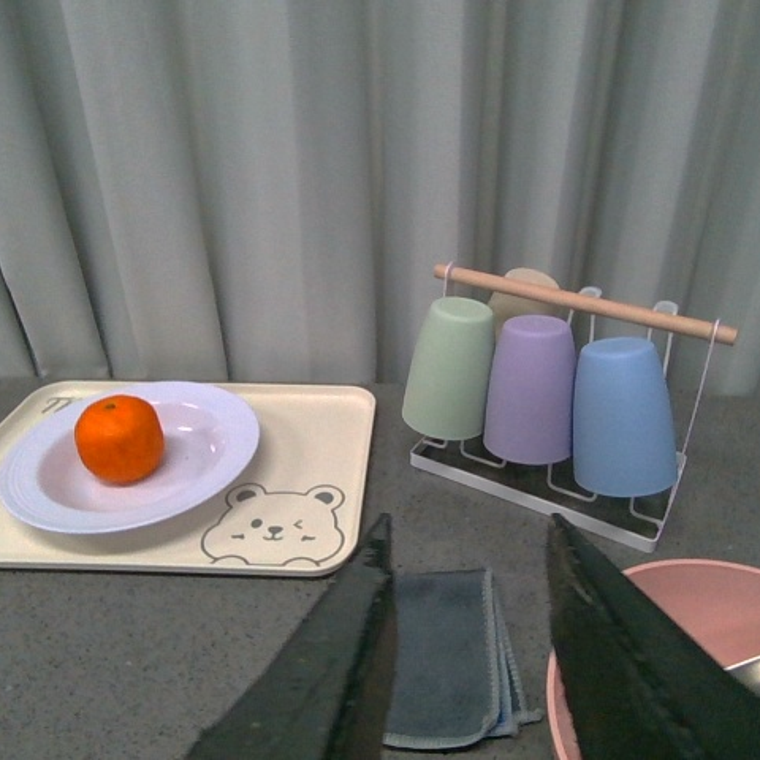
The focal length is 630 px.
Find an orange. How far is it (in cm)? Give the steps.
Location: (116, 434)
Edges: (105, 398), (133, 482)
Size in the image = √((133 − 105)² + (482 − 398)²) = 89 px
Actual size ≈ 7.9 cm
Distance = focal length × actual size ÷ size in the image = 630 × 7.9 ÷ 89 = 55.9 cm
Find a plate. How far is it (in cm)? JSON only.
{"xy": [49, 491], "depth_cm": 54.0}
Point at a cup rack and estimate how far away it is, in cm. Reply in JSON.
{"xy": [634, 521], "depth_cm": 53.0}
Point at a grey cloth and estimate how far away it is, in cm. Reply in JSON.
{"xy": [458, 689], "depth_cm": 39.5}
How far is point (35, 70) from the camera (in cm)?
59.5
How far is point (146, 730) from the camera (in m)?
0.382
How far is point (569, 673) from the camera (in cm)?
9.3
